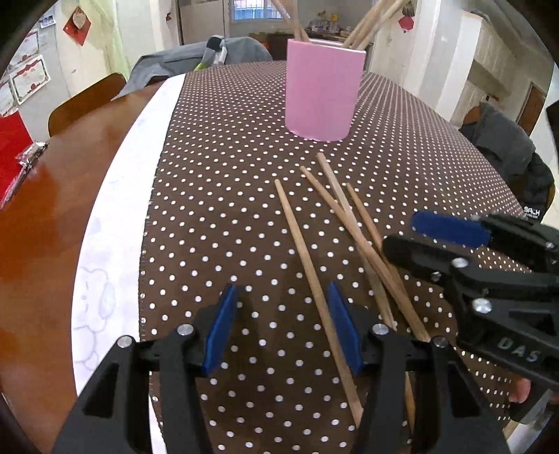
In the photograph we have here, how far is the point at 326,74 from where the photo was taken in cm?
15.2

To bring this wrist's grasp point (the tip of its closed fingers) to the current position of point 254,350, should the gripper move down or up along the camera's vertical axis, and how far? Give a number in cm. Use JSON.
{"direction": "down", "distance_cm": 3.0}

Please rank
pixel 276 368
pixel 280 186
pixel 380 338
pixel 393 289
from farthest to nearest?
pixel 280 186 → pixel 393 289 → pixel 276 368 → pixel 380 338

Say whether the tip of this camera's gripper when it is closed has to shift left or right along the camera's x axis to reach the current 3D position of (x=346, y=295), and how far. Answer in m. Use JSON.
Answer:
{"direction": "right", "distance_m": 0.041}

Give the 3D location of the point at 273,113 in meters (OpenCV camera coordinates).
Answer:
(-0.011, -0.156, 0.249)

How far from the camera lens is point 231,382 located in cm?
9.4

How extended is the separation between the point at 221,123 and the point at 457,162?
34.2cm

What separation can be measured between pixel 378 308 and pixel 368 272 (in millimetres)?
25

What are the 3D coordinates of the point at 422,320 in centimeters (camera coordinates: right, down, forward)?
(9.6, 5.9, 11.4)

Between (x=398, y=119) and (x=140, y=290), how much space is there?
401mm

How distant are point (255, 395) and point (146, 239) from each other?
131 millimetres

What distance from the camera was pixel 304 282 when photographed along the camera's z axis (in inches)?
5.10

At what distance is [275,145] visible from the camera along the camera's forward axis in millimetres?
206

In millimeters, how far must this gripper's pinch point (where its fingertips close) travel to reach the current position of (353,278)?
47

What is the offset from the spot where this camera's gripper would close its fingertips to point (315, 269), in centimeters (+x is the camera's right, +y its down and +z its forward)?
(2.2, -1.2, 0.4)

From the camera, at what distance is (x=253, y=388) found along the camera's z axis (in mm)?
93

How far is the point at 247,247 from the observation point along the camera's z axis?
0.14m

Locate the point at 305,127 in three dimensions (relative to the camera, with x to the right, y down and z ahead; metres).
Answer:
(0.026, -0.112, 0.208)

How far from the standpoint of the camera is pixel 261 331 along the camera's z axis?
112 mm

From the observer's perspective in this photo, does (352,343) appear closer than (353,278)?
Yes

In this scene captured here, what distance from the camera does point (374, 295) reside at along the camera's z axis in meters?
0.12

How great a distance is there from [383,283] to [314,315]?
5.2 centimetres

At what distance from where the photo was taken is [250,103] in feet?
0.87

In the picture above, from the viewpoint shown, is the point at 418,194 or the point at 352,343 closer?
the point at 352,343

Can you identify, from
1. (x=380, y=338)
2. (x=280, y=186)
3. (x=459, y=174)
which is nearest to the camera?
(x=380, y=338)

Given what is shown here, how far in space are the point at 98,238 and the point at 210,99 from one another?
271mm

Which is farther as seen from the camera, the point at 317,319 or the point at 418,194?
the point at 418,194
